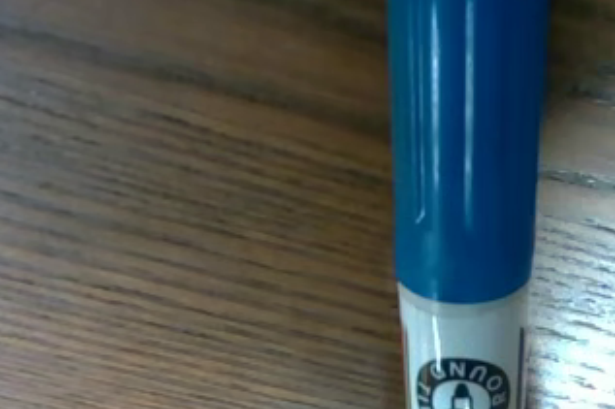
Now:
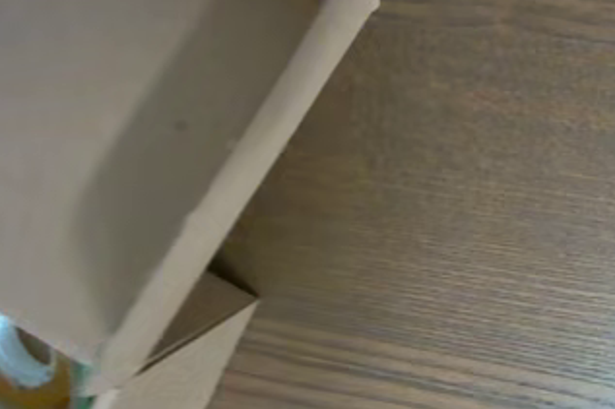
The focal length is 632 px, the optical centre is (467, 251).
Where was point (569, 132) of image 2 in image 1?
out of view
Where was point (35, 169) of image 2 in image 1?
out of view
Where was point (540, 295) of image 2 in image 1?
out of view
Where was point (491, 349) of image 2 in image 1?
out of view
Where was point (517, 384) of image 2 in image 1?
out of view
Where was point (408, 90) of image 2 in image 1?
out of view
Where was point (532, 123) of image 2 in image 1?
out of view
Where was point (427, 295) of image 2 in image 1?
out of view
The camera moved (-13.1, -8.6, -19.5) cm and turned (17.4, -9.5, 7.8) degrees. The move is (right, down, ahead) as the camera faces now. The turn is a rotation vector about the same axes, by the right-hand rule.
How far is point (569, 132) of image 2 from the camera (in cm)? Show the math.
Same point in image 1: out of view, so can't triangulate
Depth ≈ 24.9 cm
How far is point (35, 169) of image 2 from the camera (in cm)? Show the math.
Same point in image 1: out of view, so can't triangulate
Depth ≈ 17.0 cm
